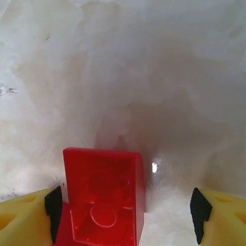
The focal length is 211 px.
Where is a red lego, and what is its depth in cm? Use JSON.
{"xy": [103, 198], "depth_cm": 9.7}
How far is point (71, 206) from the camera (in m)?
0.103
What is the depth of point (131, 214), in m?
0.095
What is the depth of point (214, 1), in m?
0.082
